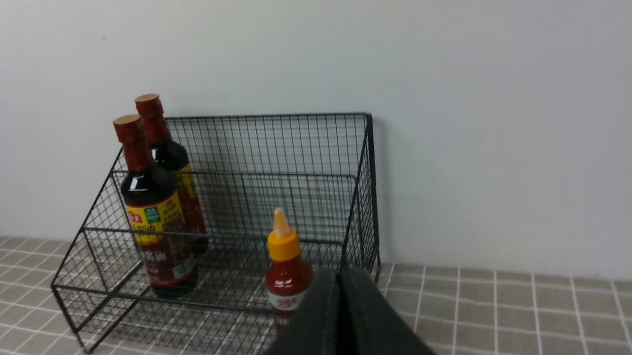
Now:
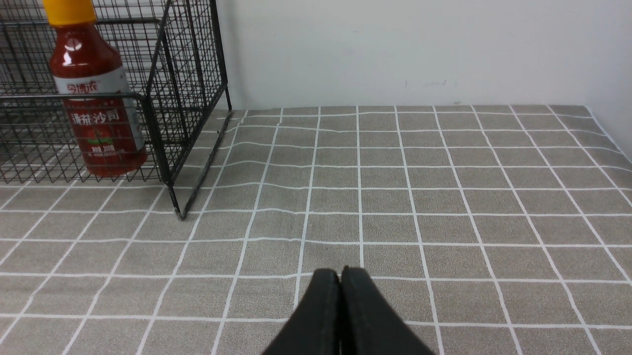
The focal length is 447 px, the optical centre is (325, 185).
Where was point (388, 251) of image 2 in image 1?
out of view
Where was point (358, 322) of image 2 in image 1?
on the gripper
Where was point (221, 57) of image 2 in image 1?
[376, 229]
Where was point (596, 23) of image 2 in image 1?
out of view
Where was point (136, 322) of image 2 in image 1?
out of view
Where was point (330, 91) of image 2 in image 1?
[469, 258]
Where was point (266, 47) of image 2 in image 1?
[414, 221]
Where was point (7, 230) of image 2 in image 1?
out of view
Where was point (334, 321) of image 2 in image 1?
on the gripper
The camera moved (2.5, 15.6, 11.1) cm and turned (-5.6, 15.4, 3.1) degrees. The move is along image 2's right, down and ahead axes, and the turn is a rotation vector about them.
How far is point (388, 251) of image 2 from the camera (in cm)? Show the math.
In image 1: out of view, so can't triangulate
Depth: about 37.0 cm
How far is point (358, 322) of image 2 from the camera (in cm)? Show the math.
In image 1: it moves with the camera, so can't triangulate
Depth: about 8.7 cm
